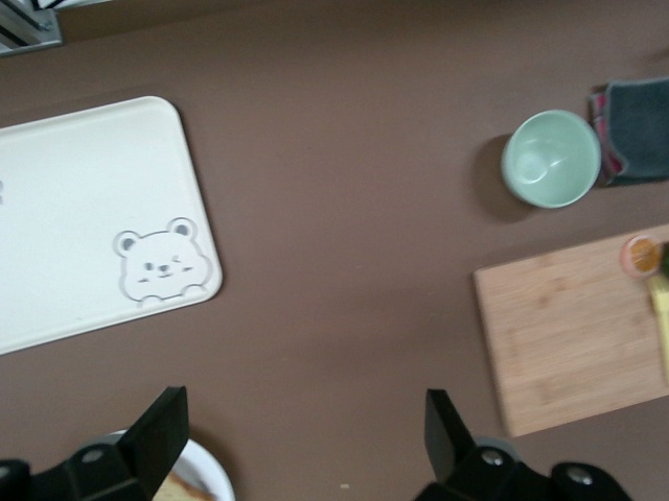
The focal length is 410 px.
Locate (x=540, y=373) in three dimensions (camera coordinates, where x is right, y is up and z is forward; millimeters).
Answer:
(280, -167, 553)

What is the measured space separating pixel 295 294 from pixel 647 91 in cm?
55.4

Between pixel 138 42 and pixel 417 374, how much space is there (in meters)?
0.568

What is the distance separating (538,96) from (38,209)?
674 mm

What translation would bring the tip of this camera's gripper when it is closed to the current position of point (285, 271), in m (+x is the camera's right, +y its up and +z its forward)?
(-0.057, 0.034, 0.371)

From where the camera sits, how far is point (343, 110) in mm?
532

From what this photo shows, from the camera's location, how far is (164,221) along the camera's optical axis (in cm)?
51.6

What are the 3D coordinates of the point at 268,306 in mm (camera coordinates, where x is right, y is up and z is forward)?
(-91, -71, 535)

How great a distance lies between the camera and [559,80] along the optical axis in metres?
0.553

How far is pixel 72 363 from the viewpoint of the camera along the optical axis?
517 millimetres

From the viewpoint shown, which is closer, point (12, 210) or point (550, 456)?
point (12, 210)

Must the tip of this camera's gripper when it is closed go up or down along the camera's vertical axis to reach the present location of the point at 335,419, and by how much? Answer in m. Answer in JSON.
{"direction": "down", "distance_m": 0.167}

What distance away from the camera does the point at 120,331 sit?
0.521m

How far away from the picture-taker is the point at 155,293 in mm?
518

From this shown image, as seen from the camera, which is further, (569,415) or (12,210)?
(569,415)

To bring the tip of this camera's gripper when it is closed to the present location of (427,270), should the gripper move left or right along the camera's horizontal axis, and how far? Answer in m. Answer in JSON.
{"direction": "right", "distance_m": 0.133}

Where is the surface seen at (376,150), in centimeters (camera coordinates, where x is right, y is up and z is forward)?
(5.3, 13.5, 53.8)

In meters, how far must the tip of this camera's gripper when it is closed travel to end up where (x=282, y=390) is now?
0.402

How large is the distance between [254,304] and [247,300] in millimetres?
11

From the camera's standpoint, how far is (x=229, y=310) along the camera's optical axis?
531 mm

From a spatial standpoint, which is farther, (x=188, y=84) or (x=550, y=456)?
(x=550, y=456)

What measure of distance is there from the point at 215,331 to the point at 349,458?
0.252 m

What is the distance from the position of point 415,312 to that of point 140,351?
1.202ft

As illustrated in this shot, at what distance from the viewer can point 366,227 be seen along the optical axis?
1.774ft

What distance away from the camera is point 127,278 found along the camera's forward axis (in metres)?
0.515
